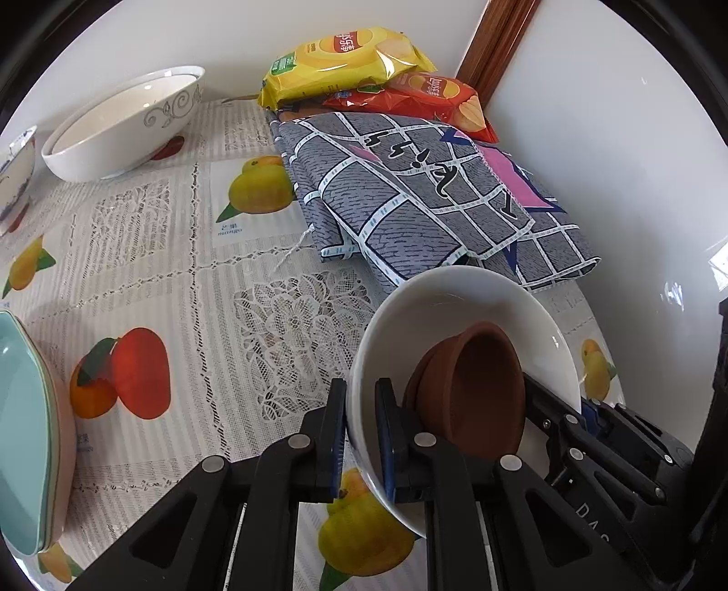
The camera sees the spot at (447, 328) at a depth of 0.131 metres.
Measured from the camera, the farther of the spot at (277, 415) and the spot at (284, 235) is the spot at (284, 235).
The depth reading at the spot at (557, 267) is 0.194 metres.
